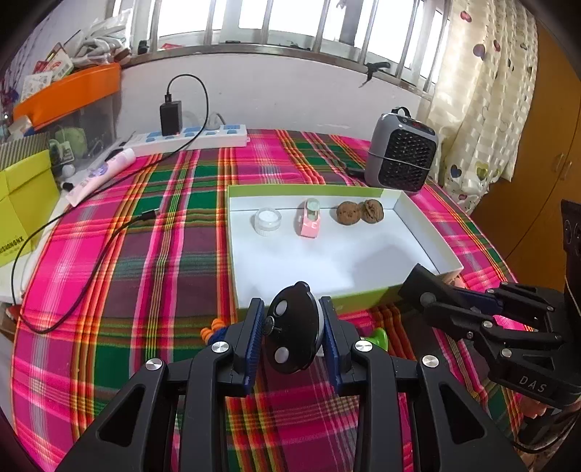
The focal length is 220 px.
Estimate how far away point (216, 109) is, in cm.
47.1
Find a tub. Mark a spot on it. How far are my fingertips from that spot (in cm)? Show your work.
Where the fingertips would meet: at (290, 304), depth: about 13.1 cm
Tub: at (268, 220), depth: about 22.3 cm
Ahead = object depth - fingertip depth = 22.3 - 13.1 = 9.2 cm
Right of the fingertips: about -2.2 cm
Down from the fingertips: about -6.1 cm
Straight-line distance = sqrt(ahead^2 + right^2 + down^2) = sqrt(9.2^2 + (-2.2)^2 + (-6.1)^2) = 11.3 cm
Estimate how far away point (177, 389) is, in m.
0.062
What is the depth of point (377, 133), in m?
0.287
